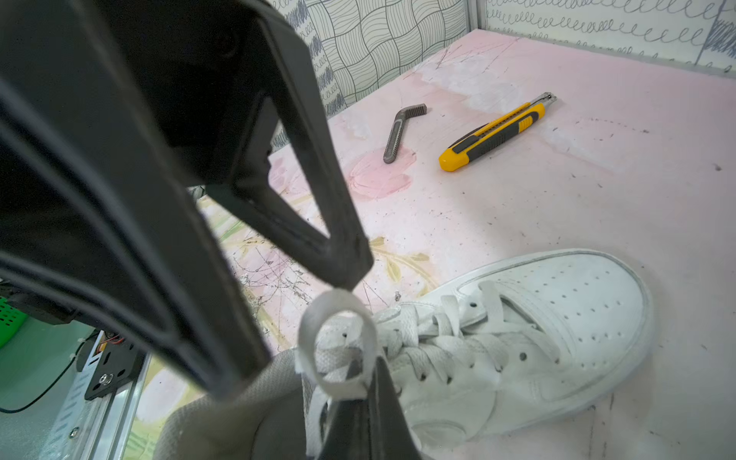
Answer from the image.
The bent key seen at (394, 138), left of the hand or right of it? Right
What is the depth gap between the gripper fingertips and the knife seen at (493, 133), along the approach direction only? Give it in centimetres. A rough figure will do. 26 centimeters
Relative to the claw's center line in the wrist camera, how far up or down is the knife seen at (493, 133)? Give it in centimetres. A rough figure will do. Up: 4 centimeters
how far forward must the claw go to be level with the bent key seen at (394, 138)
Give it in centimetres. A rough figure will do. 35 centimeters
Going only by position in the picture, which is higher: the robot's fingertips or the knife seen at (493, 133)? The knife seen at (493, 133)
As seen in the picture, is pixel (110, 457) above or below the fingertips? Below
